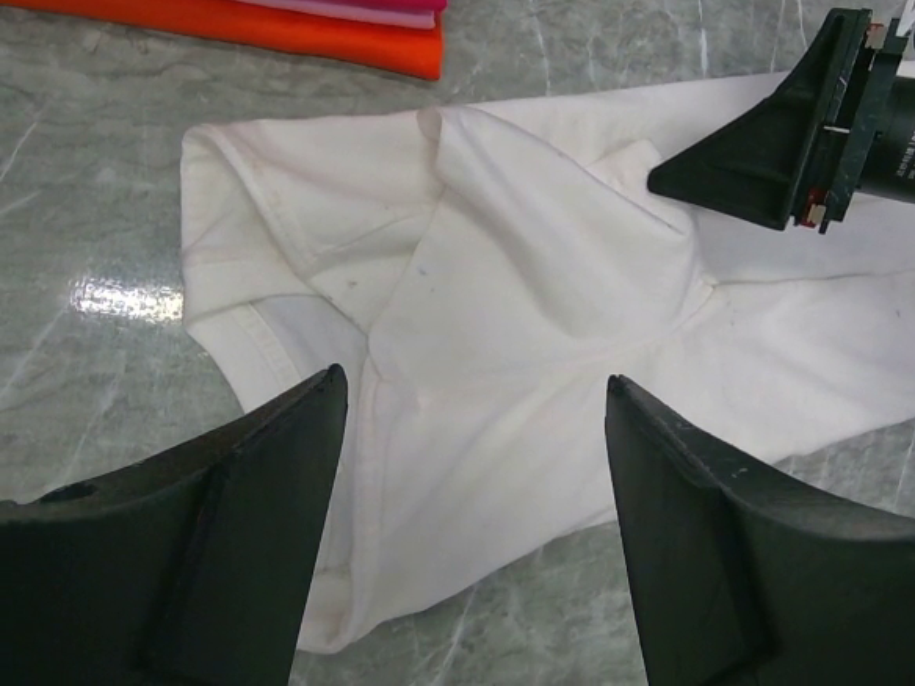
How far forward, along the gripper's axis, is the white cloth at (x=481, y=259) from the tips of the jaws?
around 15.0 cm
